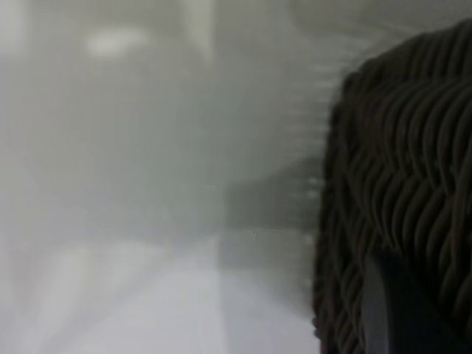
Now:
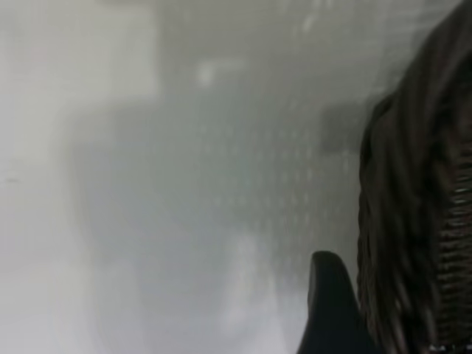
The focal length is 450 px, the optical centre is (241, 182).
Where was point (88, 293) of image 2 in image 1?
out of view
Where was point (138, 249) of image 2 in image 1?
out of view
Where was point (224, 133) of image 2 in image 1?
[144, 50]
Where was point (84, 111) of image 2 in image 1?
out of view
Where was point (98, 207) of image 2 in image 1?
out of view
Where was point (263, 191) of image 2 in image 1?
[170, 140]
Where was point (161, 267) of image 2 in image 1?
[2, 203]
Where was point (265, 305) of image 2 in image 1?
[127, 283]
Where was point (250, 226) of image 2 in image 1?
[140, 180]
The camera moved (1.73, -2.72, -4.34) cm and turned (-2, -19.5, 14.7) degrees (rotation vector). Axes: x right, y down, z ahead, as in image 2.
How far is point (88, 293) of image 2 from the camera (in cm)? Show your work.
Same point in image 1: out of view, so can't triangulate
Depth ≈ 22.6 cm
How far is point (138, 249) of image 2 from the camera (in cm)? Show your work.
Same point in image 1: out of view, so can't triangulate
Depth ≈ 22.2 cm
